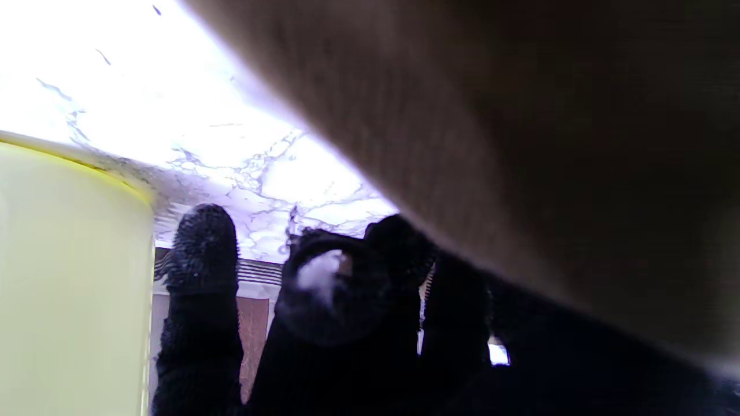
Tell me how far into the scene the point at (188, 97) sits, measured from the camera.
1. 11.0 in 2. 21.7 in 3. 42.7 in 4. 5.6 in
4
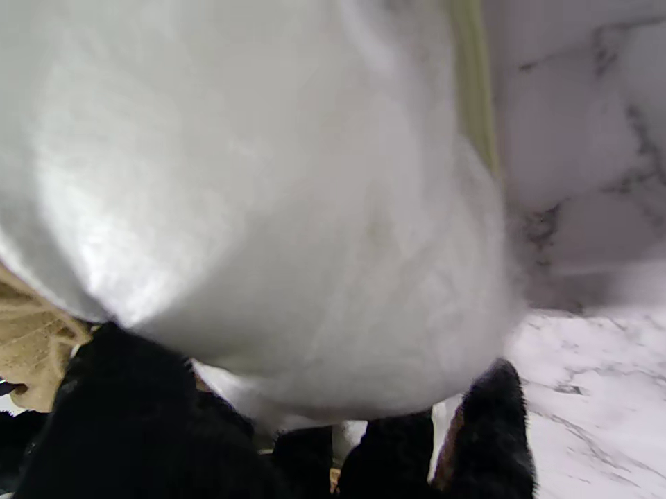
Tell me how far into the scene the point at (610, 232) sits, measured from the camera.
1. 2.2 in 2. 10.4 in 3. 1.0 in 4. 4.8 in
4
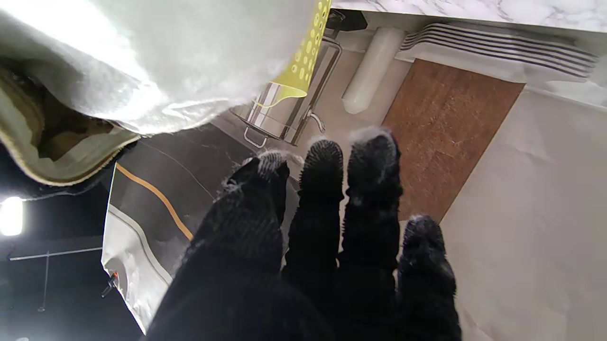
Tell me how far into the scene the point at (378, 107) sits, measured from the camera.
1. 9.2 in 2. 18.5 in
2
